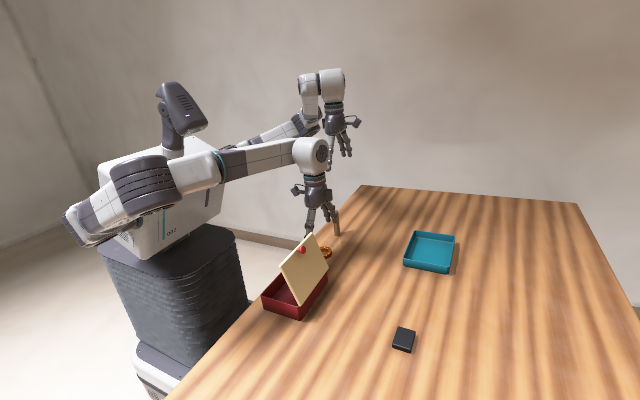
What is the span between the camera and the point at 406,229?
1.004 metres

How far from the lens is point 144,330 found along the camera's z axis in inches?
48.31

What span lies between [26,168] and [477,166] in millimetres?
3902

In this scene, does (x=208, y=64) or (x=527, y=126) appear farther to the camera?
(x=208, y=64)

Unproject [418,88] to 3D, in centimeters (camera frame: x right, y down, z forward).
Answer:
(47.5, -53.8, 145.1)

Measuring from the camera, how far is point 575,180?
51.91 inches

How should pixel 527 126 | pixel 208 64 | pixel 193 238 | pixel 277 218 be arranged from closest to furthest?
pixel 193 238 → pixel 527 126 → pixel 208 64 → pixel 277 218

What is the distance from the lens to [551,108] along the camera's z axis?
1.253 metres

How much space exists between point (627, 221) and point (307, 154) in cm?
147.7

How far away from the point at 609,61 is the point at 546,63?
7.61 inches

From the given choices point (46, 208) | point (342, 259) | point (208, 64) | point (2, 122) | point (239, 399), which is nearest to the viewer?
point (239, 399)

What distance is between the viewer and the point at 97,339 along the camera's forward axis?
1686 mm

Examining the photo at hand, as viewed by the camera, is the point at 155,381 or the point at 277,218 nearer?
the point at 155,381

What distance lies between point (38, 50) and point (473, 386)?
400.4 cm

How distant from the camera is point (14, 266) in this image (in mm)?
2513

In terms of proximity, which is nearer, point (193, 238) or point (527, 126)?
point (193, 238)

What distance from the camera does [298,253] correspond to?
696 mm

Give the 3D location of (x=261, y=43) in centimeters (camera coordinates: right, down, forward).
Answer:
(-33.6, -89.8, 172.6)

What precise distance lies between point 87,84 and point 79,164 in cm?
109.4

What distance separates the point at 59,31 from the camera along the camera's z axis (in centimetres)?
251.0

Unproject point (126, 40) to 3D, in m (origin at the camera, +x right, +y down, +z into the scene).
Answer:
(-1.417, -1.168, 2.202)

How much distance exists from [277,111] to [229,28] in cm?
54.6

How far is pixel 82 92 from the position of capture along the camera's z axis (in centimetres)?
272.2
